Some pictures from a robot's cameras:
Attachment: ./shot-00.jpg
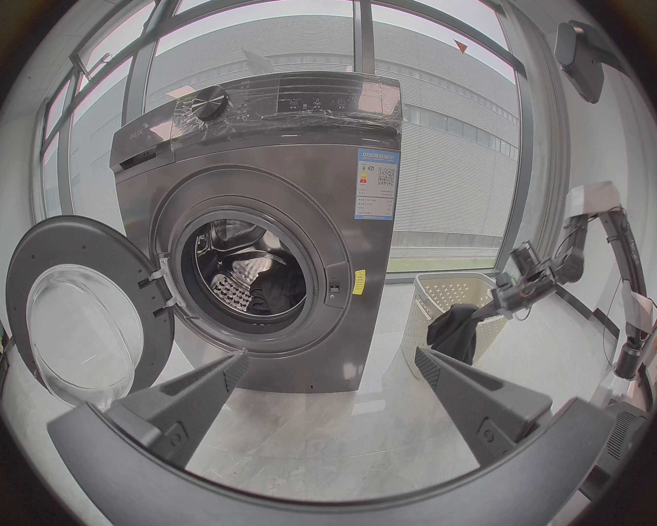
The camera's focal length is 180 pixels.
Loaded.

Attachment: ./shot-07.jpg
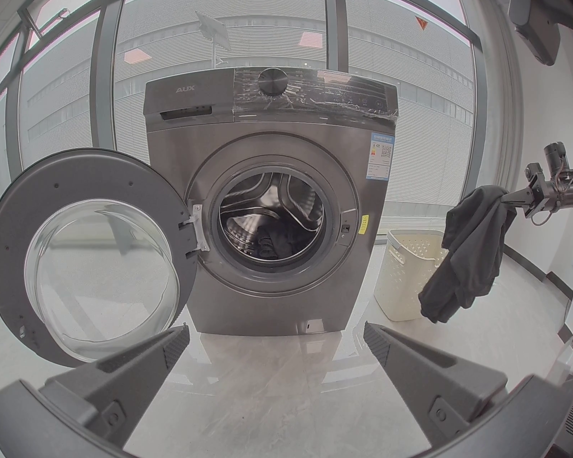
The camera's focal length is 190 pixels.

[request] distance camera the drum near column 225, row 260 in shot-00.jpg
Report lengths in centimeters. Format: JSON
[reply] {"result_cm": 62.2}
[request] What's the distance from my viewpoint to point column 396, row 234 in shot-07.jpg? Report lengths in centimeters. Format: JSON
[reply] {"result_cm": 79.7}
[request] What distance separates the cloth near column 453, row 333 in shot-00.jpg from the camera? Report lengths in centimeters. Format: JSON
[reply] {"result_cm": 39.8}
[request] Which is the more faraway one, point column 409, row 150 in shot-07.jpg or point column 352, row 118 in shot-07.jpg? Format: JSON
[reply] {"result": "point column 409, row 150 in shot-07.jpg"}
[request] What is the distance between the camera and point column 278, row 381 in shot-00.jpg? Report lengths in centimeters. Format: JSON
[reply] {"result_cm": 49.0}
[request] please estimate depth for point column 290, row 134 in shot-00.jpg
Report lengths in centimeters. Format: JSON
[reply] {"result_cm": 21.9}
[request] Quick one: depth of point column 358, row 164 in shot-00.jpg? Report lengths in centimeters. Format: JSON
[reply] {"result_cm": 24.5}
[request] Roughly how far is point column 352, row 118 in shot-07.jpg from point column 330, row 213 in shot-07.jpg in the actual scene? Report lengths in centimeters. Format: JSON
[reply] {"result_cm": 22.8}
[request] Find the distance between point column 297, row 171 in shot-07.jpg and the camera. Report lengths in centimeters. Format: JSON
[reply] {"result_cm": 41.0}
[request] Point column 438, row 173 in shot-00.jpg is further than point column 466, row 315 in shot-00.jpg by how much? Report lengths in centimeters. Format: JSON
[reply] {"result_cm": 59.6}
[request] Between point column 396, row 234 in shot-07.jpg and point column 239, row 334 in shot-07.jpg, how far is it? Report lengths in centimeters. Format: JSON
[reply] {"result_cm": 79.9}
